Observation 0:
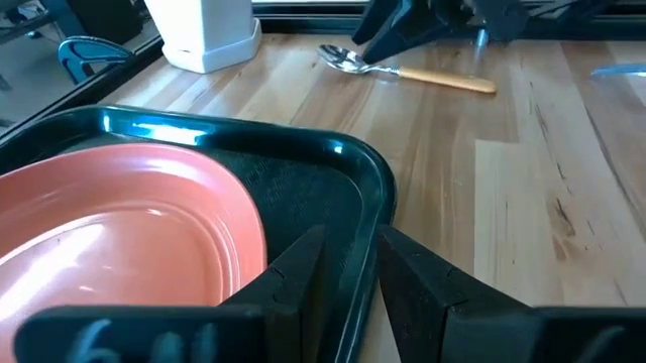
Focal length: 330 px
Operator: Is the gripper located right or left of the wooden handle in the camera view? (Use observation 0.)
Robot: left
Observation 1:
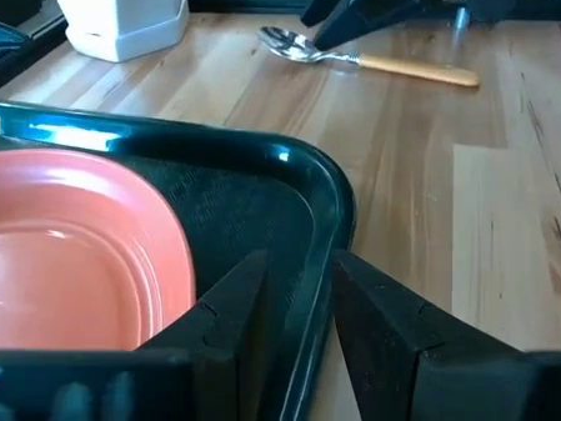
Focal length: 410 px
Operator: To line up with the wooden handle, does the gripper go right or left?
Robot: right
